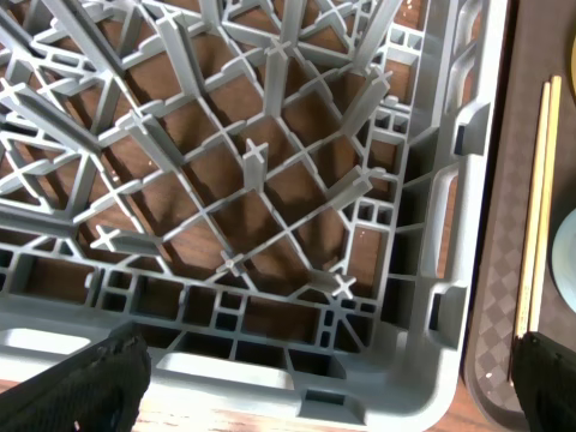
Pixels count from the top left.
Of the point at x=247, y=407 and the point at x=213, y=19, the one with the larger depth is the point at x=213, y=19.
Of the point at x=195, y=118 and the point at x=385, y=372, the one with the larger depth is the point at x=195, y=118.
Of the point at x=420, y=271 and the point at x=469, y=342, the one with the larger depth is the point at x=469, y=342.
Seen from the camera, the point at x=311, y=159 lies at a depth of 26.8 cm.
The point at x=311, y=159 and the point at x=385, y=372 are 14.3 cm apart.
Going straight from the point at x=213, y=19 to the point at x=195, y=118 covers 6.8 cm.
